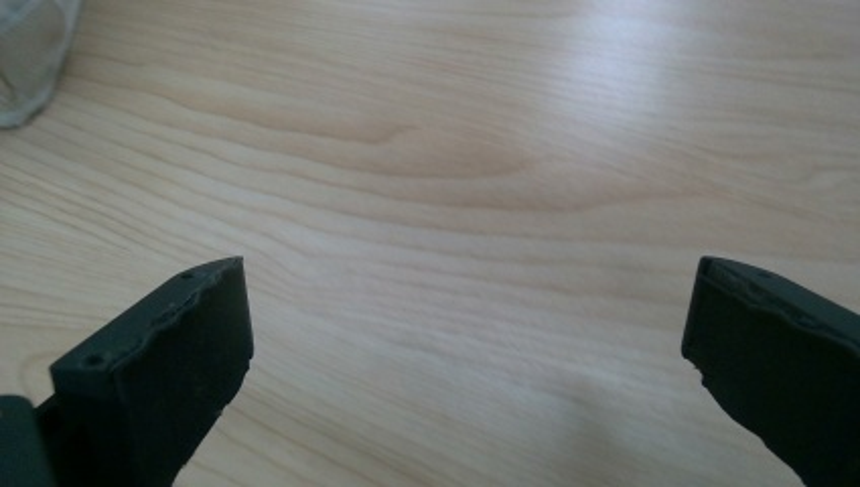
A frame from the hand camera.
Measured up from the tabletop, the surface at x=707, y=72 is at 0 centimeters.
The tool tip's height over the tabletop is 3 centimeters.
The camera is 13 centimeters above the tabletop.
